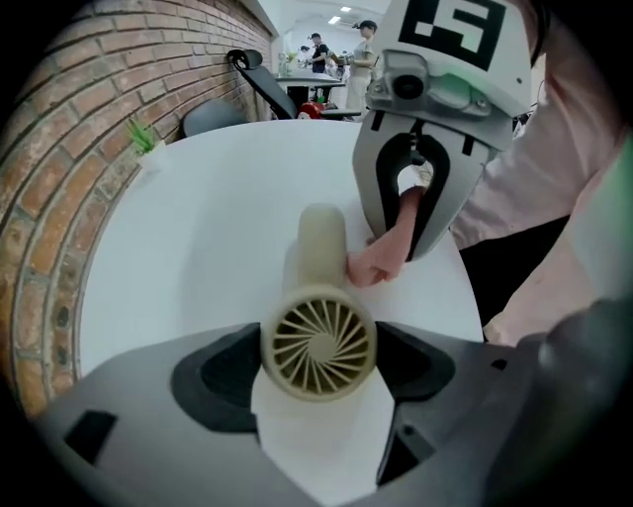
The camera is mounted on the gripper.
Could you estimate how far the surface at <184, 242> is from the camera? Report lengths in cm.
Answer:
13.4 cm
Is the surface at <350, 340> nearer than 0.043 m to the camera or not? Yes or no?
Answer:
no
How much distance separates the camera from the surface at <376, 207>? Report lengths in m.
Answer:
0.108 m
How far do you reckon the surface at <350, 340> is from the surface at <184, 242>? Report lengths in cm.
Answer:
19.0 cm
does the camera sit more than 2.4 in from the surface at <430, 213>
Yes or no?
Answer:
yes
